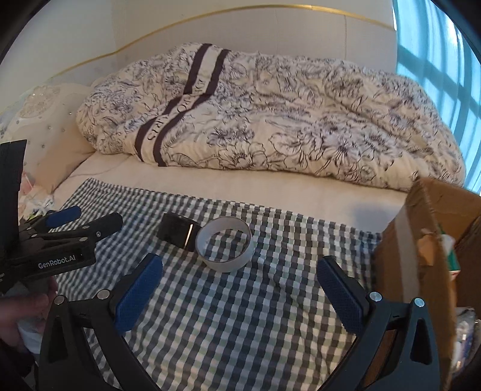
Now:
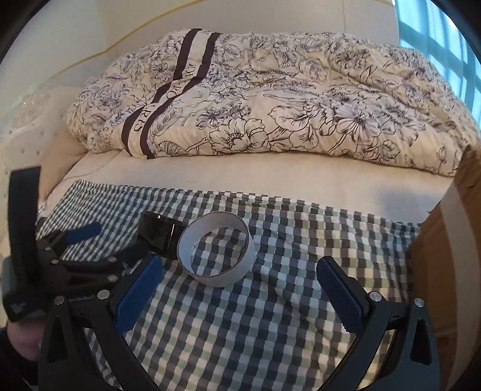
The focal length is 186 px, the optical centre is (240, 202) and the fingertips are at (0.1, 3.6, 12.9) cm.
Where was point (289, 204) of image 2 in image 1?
[281, 213]
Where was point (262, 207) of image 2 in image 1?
[260, 214]
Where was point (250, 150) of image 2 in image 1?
[251, 168]
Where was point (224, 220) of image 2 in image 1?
[231, 223]
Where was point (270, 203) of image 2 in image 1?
[266, 212]
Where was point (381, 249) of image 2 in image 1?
[349, 250]
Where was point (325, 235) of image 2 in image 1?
[306, 237]
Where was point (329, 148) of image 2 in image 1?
[315, 170]
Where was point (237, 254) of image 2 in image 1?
[240, 248]
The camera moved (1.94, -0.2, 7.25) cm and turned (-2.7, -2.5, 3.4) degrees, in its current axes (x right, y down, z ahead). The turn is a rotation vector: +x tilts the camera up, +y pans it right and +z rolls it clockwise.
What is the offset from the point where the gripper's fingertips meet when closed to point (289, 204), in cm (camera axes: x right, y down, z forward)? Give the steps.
Match in image 1: (281, 213)
Lens distortion: small
Corrected for the turn = (281, 213) rotated by (2.7, 2.5, -3.4) degrees = (290, 202)
Shift in y = 202 - 204 = -2 px, too small to triangulate
Depth by eye: about 22.8 cm
Right of the camera: about 6.2 cm
Down from the camera: about 0.3 cm
From the fingertips = (right, down, depth) - fingertips = (6.2, 0.3, 22.8) - (0.1, 3.6, 12.9) = (6.1, -3.3, 9.9) cm
If I closed now, would that point be between the fingertips? no
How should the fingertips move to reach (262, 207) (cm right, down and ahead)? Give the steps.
Match in image 1: (260, 214)
Lens distortion: small
Corrected for the turn = (260, 214) rotated by (2.7, 2.5, -3.4) degrees = (269, 204)
Shift in x = 269 - 262 = 7 px, too small to triangulate
Depth by eye: about 23.9 cm
Right of the camera = (x - centre x) * depth / focal length = (262 - 240) * 23.9 / 186 = 2.8 cm
Down from the camera = (y - centre y) * depth / focal length = (207 - 202) * 23.9 / 186 = 0.6 cm
From the fingertips = (right, down, depth) - fingertips = (2.8, 0.6, 23.9) - (0.1, 3.6, 12.9) = (2.7, -3.0, 11.0) cm
If I closed now, would that point be between the fingertips? no
